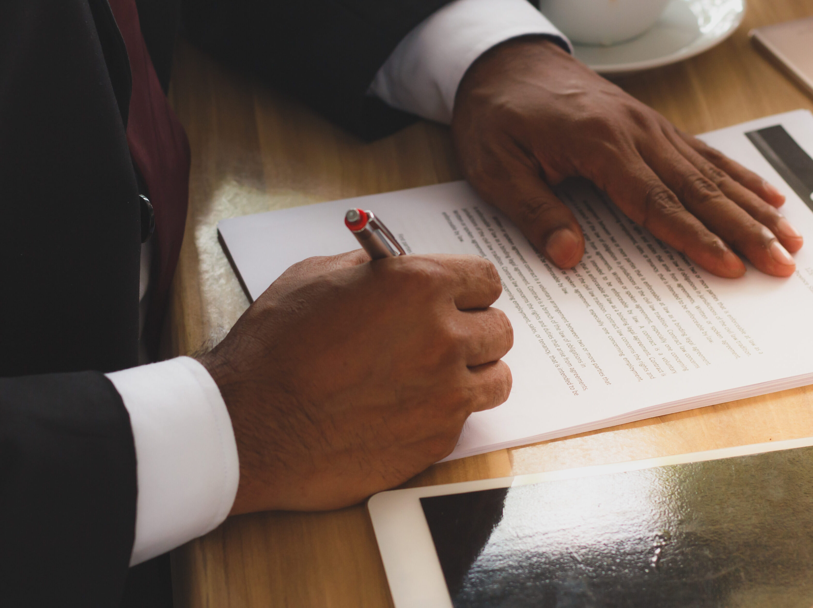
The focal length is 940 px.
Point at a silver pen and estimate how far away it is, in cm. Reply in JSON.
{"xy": [372, 234], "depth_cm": 39.6}
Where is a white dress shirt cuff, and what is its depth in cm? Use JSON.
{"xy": [178, 453], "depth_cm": 38.2}
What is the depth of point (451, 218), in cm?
53.5
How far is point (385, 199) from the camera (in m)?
0.54
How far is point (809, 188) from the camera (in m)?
0.54
